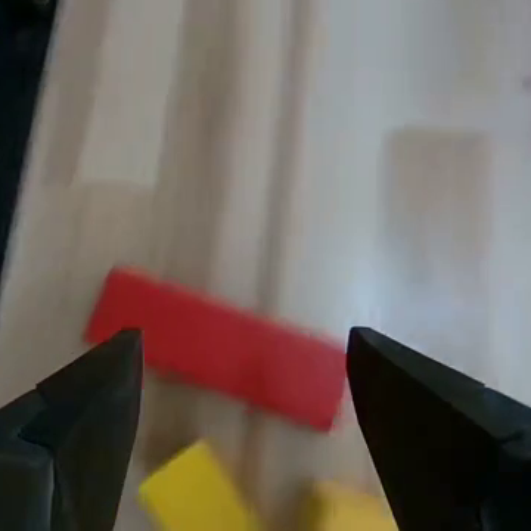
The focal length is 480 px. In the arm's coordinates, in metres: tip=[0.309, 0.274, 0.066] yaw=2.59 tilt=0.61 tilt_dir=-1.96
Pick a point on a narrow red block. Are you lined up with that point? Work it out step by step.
Narrow red block: pixel (239, 354)
Where the gripper would land if lowered straight down: (247, 361)
Error right in the picture ~ -0.003 m
Error up in the picture ~ 0.003 m
Picture right, in the arm's axes = (cos(yaw), sin(yaw)) = (cos(2.59), sin(2.59)) = (-0.852, 0.524)
Picture up, in the arm's axes = (-sin(yaw), cos(yaw)) = (-0.524, -0.852)
Move = error right * picture right + error up * picture up = -0.003 * (-0.852, 0.524) + 0.003 * (-0.524, -0.852) = (0.001, -0.004) m
Target = tip + move = (0.309, 0.274) + (0.001, -0.004) = (0.310, 0.270) m
Length of the move = sqrt(0.001**2 + (-0.004)**2) = 0.004 m
Lined up (within 0.02 m)? 0.004 < 0.02, so yes
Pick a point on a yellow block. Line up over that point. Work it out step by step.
Yellow block: pixel (189, 494)
Where the gripper would land if lowered straight down: (247, 361)
Error right in the picture ~ -0.019 m
Error up in the picture ~ -0.041 m
Picture right, in the arm's axes = (cos(yaw), sin(yaw)) = (cos(2.59), sin(2.59)) = (-0.852, 0.524)
Picture up, in the arm's axes = (-sin(yaw), cos(yaw)) = (-0.524, -0.852)
Move = error right * picture right + error up * picture up = -0.019 * (-0.852, 0.524) + (-0.041) * (-0.524, -0.852) = (0.038, 0.025) m
Target = tip + move = (0.309, 0.274) + (0.038, 0.025) = (0.347, 0.299) m
Length of the move = sqrt(0.038**2 + 0.025**2) = 0.045 m
Lined up to begin with (within 0.02 m)? 0.045 >= 0.02, so no
